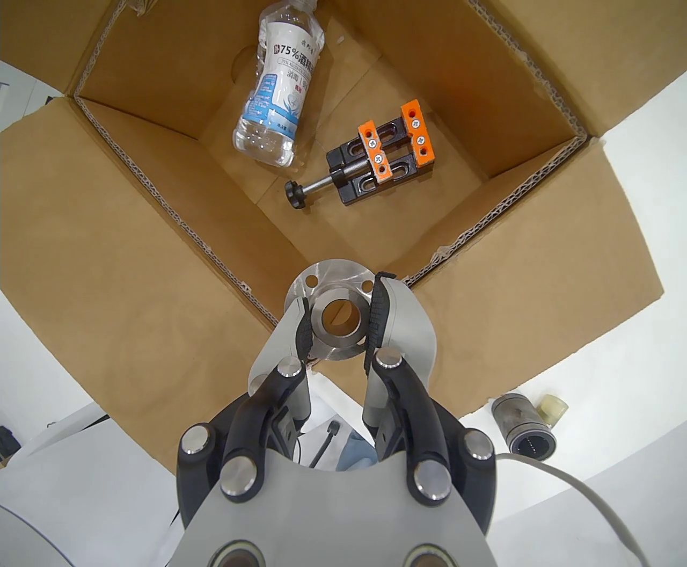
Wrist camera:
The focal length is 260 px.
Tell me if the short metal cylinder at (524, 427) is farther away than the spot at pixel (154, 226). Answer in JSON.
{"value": true}
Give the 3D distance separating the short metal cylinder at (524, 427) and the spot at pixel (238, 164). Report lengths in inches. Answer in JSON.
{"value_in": 18.4}
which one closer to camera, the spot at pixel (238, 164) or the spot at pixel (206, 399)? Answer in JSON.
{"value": "spot at pixel (206, 399)"}
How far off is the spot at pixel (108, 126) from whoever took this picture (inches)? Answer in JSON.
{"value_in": 7.9}
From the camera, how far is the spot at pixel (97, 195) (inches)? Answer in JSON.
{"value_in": 7.3}
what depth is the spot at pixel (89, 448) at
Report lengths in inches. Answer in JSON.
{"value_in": 11.6}
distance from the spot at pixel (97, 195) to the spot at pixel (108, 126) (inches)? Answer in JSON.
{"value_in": 2.7}
